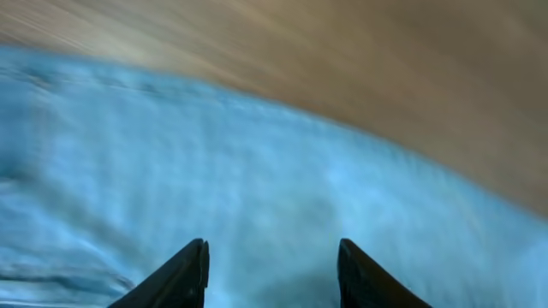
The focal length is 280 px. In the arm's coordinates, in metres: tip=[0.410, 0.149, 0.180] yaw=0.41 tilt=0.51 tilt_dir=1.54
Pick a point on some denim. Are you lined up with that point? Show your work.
Denim: at (155, 159)
Where the gripper would land: (228, 186)
Gap right in the image: about -0.071 m
Gap up in the image: about 0.028 m
Image right, in the arm's axes = (cos(yaw), sin(yaw)) = (cos(0.41), sin(0.41)) = (0.917, 0.399)
Image up, in the arm's axes = (-sin(yaw), cos(yaw)) = (-0.399, 0.917)
Move = gap right * image right + gap up * image up = -0.071 * (0.917, 0.399) + 0.028 * (-0.399, 0.917) = (-0.076, -0.003) m
Target = tip + move = (0.410, 0.149) + (-0.076, -0.003) = (0.334, 0.146) m
Distance to move = sqrt((-0.076)^2 + (-0.003)^2) = 0.076 m
Lined up (within 0.02 m)? 0.076 >= 0.02, so no
